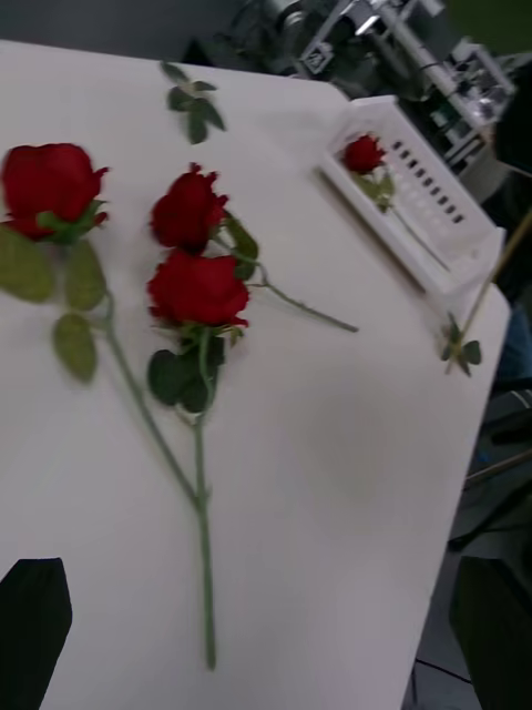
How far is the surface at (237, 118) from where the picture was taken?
0.68 m
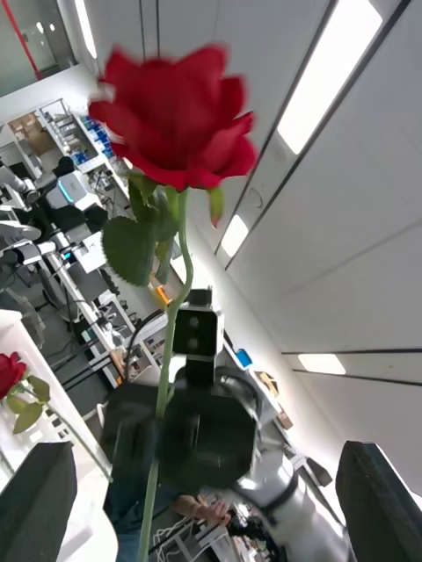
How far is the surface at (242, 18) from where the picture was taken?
2.69 m
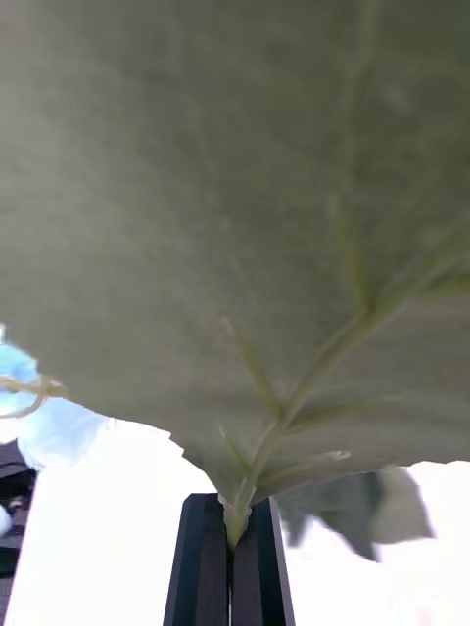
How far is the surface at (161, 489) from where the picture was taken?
0.44 m
